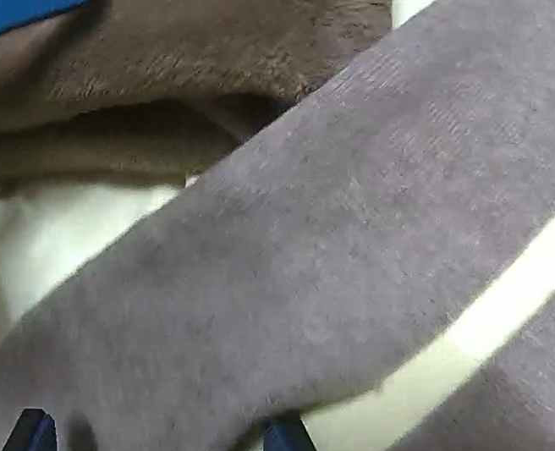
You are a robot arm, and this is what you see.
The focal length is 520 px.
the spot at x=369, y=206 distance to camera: 11.4 centimetres
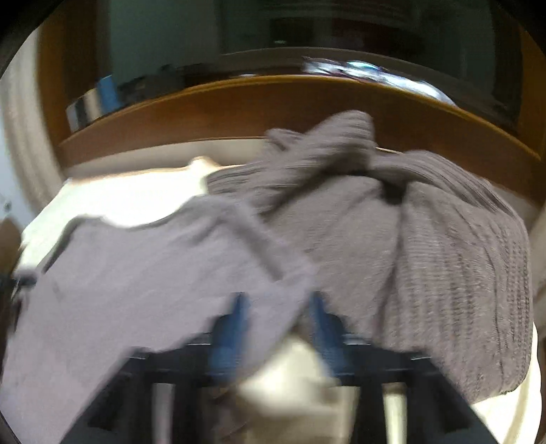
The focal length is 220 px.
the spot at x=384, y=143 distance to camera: 27.9 centimetres
